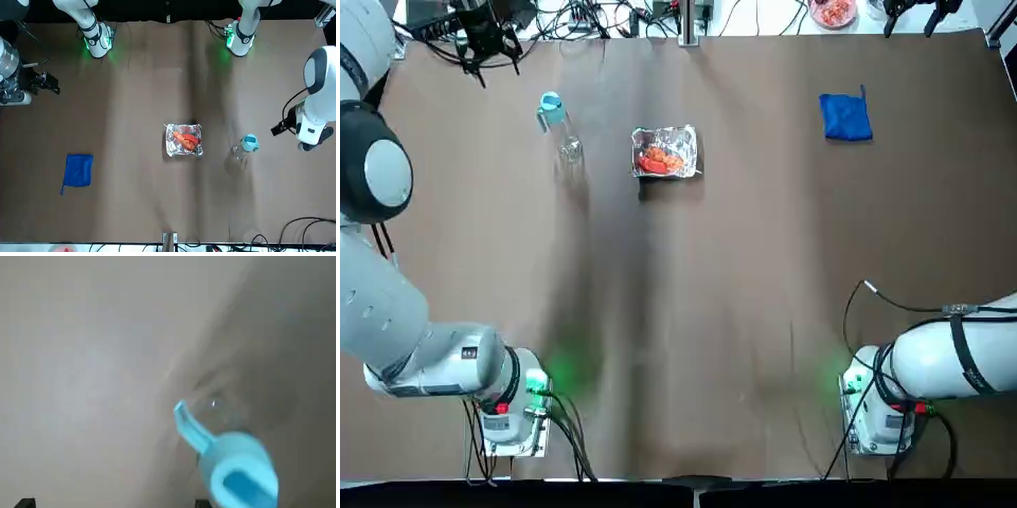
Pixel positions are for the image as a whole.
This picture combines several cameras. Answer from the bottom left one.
Robot, how far forward along the approach axis is the light-blue cap near (237, 480) from your fingertips (mm)? A rough figure will do.
98 mm
To grab the light-blue cap near (237, 480), do I steer left or right?
right
